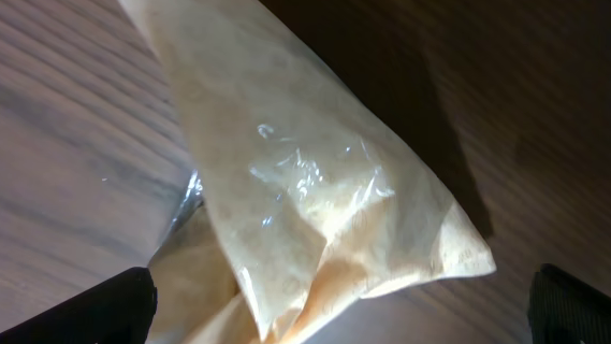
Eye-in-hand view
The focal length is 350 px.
the spot at pixel x=325, y=13 further from lens than the spot at pixel x=134, y=240
=> no
Depth estimate for the spot at pixel x=500, y=26, please. Report lengths in cm. Roughly is fine.
=> 11
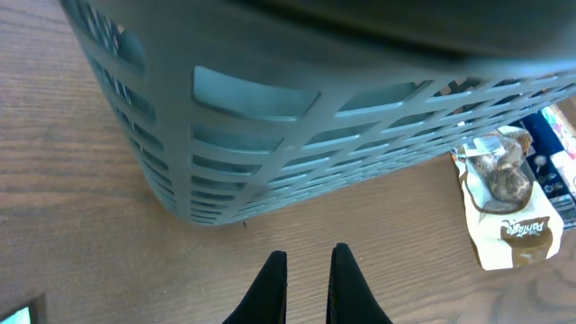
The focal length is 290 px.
the spot at pixel x=449, y=197 further from lens than the spot at pixel x=300, y=249
=> yes
Depth estimate for the spot at pixel x=47, y=186, please. Report lengths in cm. Roughly is fine.
=> 24
